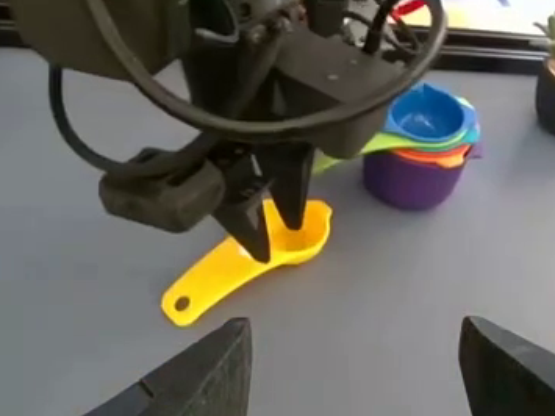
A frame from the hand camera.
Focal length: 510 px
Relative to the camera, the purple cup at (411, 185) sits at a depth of 391 mm.
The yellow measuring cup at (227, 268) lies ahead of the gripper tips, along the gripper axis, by 216 mm.
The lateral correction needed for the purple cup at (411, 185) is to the right.
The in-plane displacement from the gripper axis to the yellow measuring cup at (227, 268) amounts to 73 mm left and 65 mm down.
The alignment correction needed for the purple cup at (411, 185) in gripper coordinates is 58 mm right and 26 mm down.
